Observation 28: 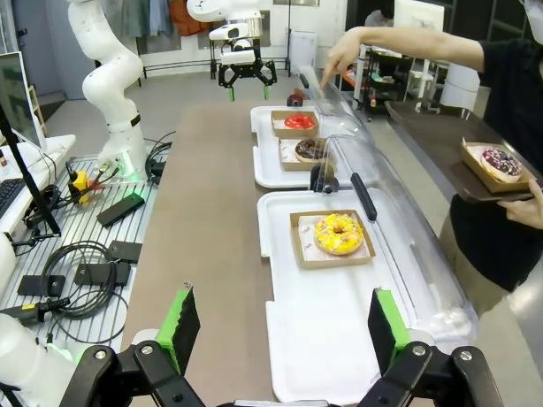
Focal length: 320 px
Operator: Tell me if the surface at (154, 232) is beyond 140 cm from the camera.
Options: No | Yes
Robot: No
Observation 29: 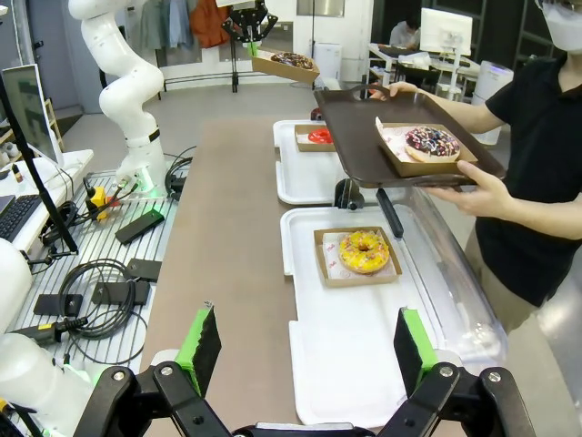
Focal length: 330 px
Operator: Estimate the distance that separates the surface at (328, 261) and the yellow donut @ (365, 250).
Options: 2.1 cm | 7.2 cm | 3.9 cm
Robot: 7.2 cm
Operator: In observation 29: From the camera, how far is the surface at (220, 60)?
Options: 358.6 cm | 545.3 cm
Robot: 358.6 cm
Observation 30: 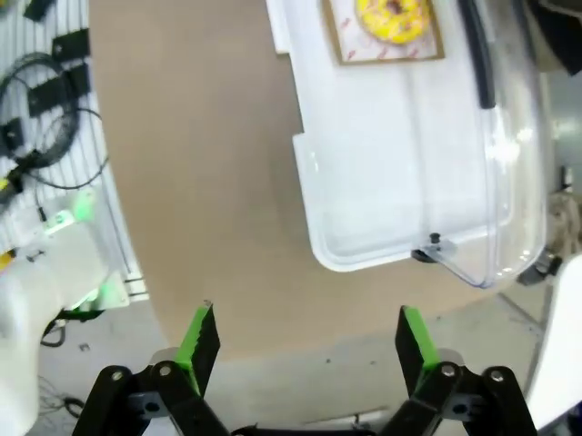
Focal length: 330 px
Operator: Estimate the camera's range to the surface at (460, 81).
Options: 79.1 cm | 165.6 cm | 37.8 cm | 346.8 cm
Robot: 37.8 cm
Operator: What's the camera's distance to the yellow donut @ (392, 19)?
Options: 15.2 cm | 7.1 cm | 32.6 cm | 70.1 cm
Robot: 32.6 cm
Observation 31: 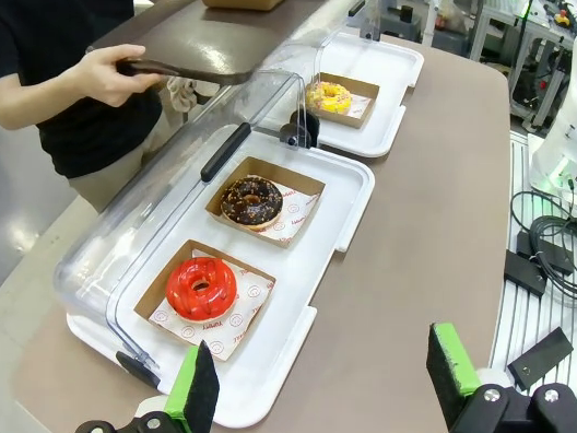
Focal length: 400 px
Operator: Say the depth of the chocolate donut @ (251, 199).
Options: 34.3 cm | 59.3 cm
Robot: 59.3 cm
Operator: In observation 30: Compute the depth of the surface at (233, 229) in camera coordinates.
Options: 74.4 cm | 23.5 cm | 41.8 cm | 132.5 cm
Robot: 41.8 cm
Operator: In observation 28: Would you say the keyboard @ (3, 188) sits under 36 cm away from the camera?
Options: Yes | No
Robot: No
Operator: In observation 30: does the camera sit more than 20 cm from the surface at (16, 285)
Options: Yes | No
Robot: Yes
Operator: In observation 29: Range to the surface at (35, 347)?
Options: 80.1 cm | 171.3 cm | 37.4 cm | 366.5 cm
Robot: 37.4 cm
